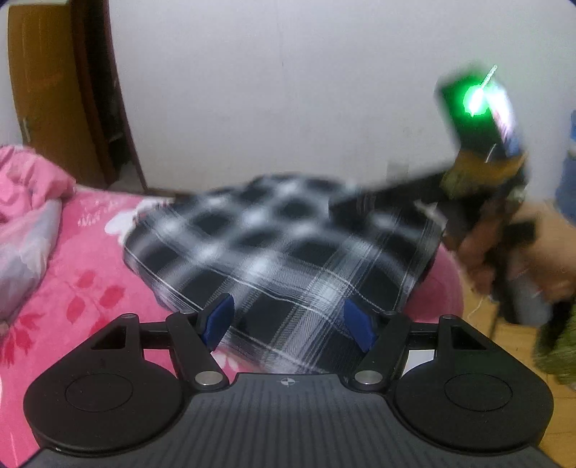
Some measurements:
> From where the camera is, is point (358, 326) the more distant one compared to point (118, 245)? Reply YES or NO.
NO.
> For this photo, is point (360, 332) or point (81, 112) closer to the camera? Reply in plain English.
The nearer one is point (360, 332).
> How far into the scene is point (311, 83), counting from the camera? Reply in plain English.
891mm, roughly.
